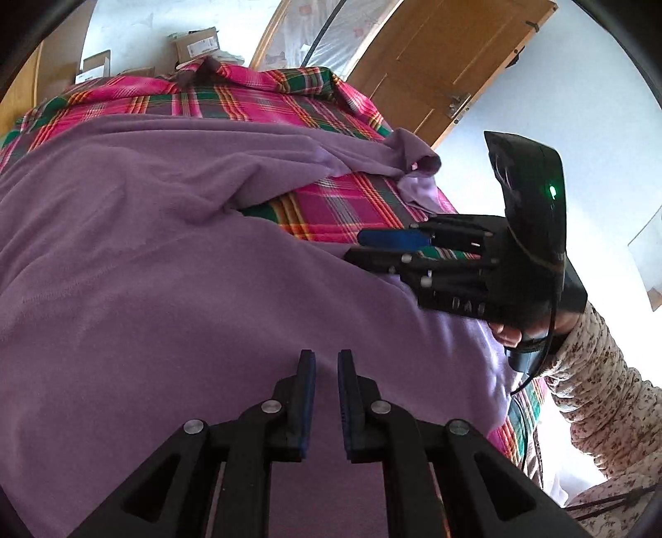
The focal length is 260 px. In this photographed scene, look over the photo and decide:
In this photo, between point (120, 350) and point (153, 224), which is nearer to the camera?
point (120, 350)

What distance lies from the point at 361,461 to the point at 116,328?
0.408 feet

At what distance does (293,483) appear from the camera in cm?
10.0

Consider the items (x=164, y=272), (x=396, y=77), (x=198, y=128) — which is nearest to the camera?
(x=164, y=272)

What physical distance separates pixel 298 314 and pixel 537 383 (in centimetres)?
38.3

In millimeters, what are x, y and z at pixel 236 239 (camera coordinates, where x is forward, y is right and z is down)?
(151, -58, -32)

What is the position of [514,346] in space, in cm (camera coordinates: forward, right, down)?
(17.5, 16.3, 4.9)

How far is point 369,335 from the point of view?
16.9 cm

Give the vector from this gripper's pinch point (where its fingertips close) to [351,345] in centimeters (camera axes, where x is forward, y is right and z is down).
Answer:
(2.7, 1.5, 0.0)

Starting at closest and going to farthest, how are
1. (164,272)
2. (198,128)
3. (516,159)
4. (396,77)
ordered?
(516,159) → (164,272) → (198,128) → (396,77)

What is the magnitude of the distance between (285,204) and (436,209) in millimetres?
266

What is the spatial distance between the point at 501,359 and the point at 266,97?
1.750 ft

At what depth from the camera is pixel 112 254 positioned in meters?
0.105

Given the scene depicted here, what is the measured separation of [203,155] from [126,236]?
0.103 meters

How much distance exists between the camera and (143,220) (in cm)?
12.0

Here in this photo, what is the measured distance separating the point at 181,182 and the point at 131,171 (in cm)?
4.5

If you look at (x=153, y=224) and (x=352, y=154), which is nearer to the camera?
(x=153, y=224)

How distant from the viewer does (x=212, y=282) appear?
13.2cm

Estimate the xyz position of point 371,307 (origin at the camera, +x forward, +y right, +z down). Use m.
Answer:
(0.179, 0.031, 0.012)

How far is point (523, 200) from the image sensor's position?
9.7 cm

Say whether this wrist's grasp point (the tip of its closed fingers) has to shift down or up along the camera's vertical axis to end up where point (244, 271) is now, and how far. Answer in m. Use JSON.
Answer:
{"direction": "up", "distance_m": 0.046}

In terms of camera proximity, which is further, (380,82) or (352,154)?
(380,82)

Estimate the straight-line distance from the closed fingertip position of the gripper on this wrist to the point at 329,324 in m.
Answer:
0.030

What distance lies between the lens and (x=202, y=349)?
11.2 cm

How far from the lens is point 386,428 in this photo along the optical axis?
0.228 feet

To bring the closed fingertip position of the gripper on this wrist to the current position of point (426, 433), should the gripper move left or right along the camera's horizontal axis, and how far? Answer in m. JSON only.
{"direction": "right", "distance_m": 0.033}

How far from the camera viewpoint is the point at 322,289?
165mm
